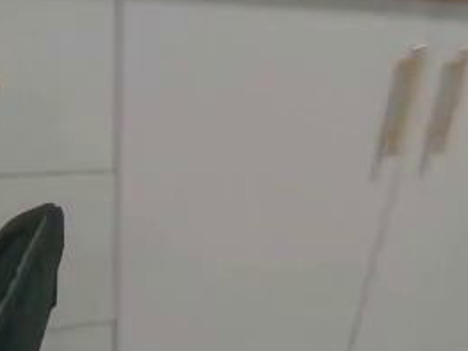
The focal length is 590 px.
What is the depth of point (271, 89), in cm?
71.0
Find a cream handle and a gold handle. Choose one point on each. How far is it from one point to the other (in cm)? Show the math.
Cream handle: pixel (406, 73), depth ≈ 78.1 cm
Gold handle: pixel (456, 66), depth ≈ 81.1 cm
Gap across the image ≈ 8.0 cm
Depth gap = 81.1 - 78.1 = 3.0 cm
Total distance = sqrt(gap across the image^2 + depth gap^2) = sqrt(8.0^2 + 3.0^2) = 8.5 cm
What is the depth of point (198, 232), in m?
0.78
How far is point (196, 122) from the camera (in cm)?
69.6
